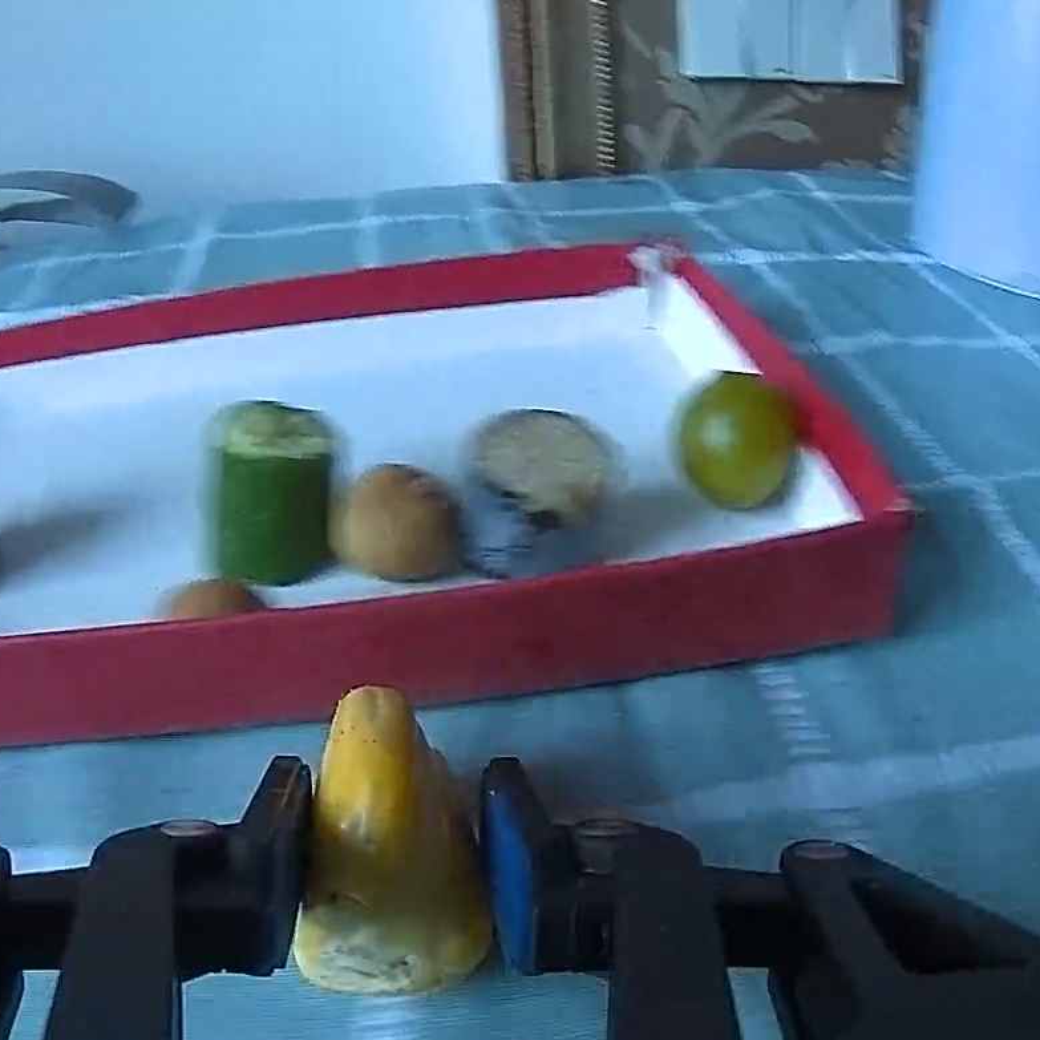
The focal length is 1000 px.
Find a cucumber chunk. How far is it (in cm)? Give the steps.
Position in the image: (270, 493)
Edges: (267, 586), (272, 401)
Span in the image = √((272 - 267)² + (586 - 401)²) = 185 px
Real span ≈ 4.8 cm
Depth = focal length · real span / span in the image = 1000 · 4.8 / 185 = 25.9 cm
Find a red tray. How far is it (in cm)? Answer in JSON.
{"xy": [274, 690], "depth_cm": 20.0}
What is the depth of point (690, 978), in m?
0.071
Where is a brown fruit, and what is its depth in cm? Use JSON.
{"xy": [400, 523], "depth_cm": 23.4}
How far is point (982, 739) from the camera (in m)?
0.185
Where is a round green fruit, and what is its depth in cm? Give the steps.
Position in the image: (735, 440)
Edges: (737, 373), (737, 510)
Span in the image = 510 - 373 = 137 px
Real span ≈ 3.5 cm
Depth = focal length · real span / span in the image = 1000 · 3.5 / 137 = 25.5 cm
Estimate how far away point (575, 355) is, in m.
0.342
